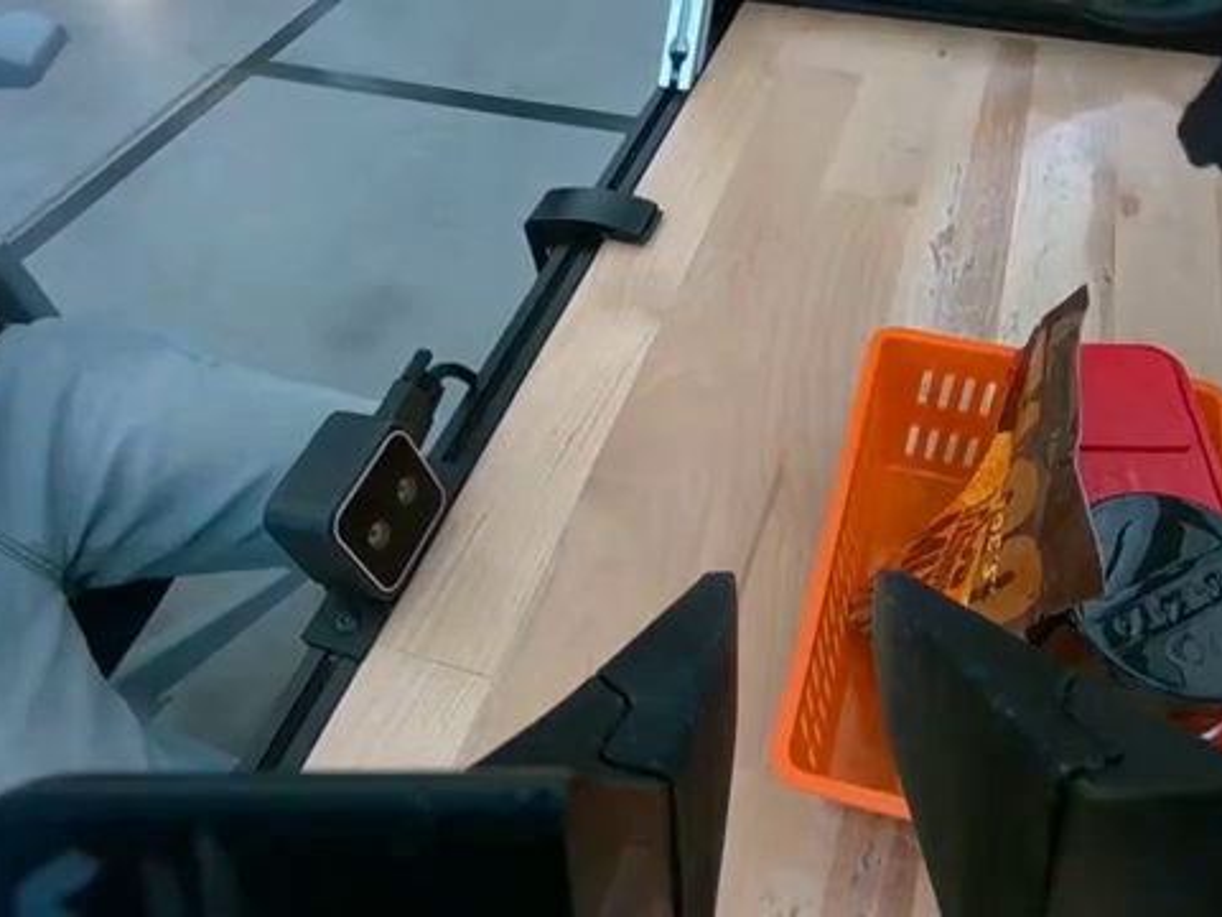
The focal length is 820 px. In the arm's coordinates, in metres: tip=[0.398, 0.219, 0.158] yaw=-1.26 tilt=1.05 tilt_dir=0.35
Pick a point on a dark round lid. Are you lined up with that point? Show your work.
Dark round lid: pixel (1190, 625)
Going straight down, the gripper lands at: (798, 881)
Error right in the picture ≈ 0.073 m
Error up in the picture ≈ 0.019 m
Picture right, in the arm's axes = (cos(yaw), sin(yaw)) = (cos(-1.26), sin(-1.26)) = (0.306, -0.952)
Picture up, in the arm's axes = (-sin(yaw), cos(yaw)) = (0.952, 0.306)
Move = error right × picture right + error up × picture up = 0.073 × (0.306, -0.952) + 0.019 × (0.952, 0.306) = (0.040, -0.064) m
Goal = tip + move = (0.398, 0.219) + (0.040, -0.064) = (0.438, 0.155) m
Length of the move = √(0.040² + (-0.064)²) = 0.075 m
Lined up (within 0.02 m)? 0.075 ≥ 0.02, so no
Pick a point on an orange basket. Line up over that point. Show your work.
Orange basket: pixel (917, 434)
Going straight down, the gripper lands at: (798, 881)
Error right in the picture ≈ 0.048 m
Error up in the picture ≈ 0.135 m
Picture right, in the arm's axes = (cos(yaw), sin(yaw)) = (cos(-1.26), sin(-1.26)) = (0.306, -0.952)
Picture up, in the arm's axes = (-sin(yaw), cos(yaw)) = (0.952, 0.306)
Move = error right × picture right + error up × picture up = 0.048 × (0.306, -0.952) + 0.135 × (0.952, 0.306) = (0.143, -0.004) m
Goal = tip + move = (0.398, 0.219) + (0.143, -0.004) = (0.541, 0.215) m
Length of the move = √(0.143² + (-0.004)²) = 0.143 m
Lined up before the move (within 0.02 m)? 0.143 ≥ 0.02, so no
